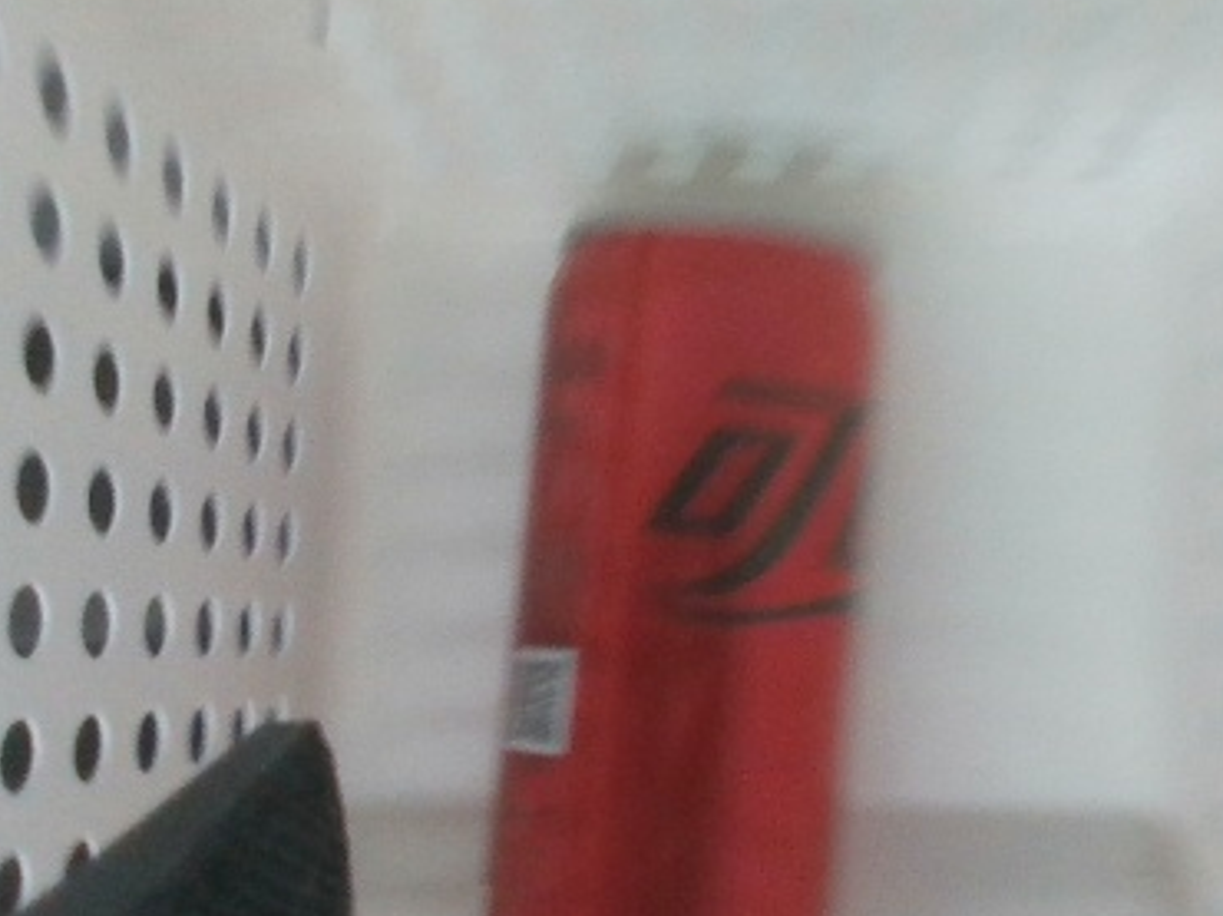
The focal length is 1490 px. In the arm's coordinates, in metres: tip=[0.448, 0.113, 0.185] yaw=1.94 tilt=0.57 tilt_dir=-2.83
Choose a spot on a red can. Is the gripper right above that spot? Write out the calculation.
Red can: pixel (695, 653)
Where the gripper would land: (776, 785)
Error right in the picture ≈ -0.013 m
Error up in the picture ≈ 0.020 m
Picture right, in the arm's axes = (cos(yaw), sin(yaw)) = (cos(1.94), sin(1.94)) = (-0.361, 0.933)
Picture up, in the arm's axes = (-sin(yaw), cos(yaw)) = (-0.933, -0.361)
Move = error right * picture right + error up * picture up = -0.013 * (-0.361, 0.933) + 0.020 * (-0.933, -0.361) = (-0.014, -0.019) m
Target = tip + move = (0.448, 0.113) + (-0.014, -0.019) = (0.434, 0.094) m
Length of the move = sqrt((-0.014)^2 + (-0.019)^2) = 0.024 m
Lined up (within 0.02 m)? 0.024 >= 0.02, so no
